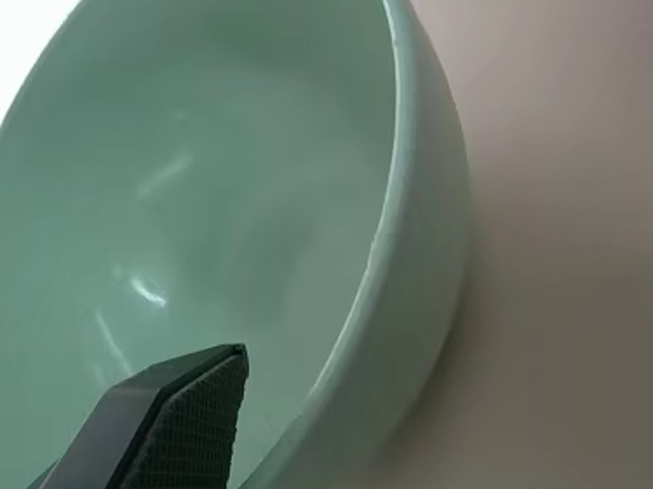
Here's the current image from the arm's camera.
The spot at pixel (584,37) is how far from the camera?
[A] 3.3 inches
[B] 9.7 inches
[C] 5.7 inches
C

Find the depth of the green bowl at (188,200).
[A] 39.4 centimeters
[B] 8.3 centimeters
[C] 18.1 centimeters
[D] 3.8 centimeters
C

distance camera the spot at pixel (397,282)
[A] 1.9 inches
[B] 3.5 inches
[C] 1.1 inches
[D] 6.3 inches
B

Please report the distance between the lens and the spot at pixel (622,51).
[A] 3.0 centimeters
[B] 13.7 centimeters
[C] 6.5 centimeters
B

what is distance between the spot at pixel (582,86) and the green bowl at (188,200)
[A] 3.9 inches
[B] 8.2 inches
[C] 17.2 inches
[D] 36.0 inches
A

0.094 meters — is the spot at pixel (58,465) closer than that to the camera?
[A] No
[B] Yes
B

